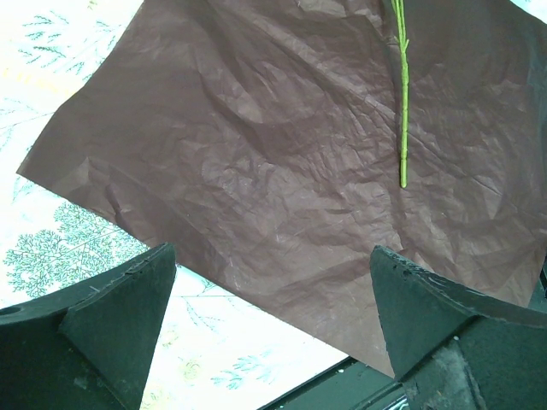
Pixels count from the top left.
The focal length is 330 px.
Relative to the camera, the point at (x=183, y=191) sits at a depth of 12.5 inches.
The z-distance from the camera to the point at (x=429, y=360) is 3.6 inches.
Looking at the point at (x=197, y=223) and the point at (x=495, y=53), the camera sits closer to the point at (x=197, y=223).
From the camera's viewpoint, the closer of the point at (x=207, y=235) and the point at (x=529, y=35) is the point at (x=207, y=235).
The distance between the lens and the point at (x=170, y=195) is 12.3 inches.
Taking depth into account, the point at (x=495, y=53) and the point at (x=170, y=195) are 18.6 inches apart.
